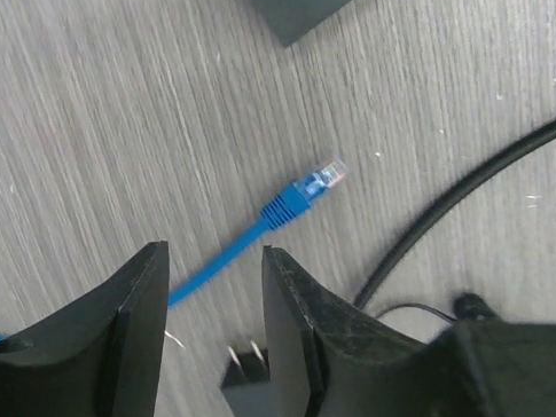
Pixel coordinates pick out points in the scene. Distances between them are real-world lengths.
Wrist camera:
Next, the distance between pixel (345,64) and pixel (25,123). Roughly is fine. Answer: Approximately 16 cm.
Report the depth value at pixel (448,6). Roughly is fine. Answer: 19 cm, roughly.
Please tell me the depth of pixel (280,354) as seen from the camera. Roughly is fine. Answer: It's roughly 10 cm from the lens.
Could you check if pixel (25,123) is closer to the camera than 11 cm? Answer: nope
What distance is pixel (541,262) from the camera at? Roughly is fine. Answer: Estimated at 22 cm.
